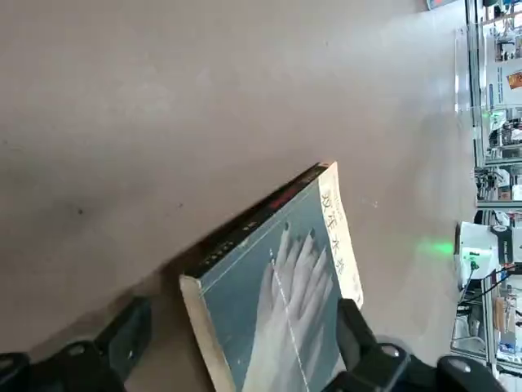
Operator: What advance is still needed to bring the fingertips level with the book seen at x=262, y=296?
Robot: approximately 36 mm
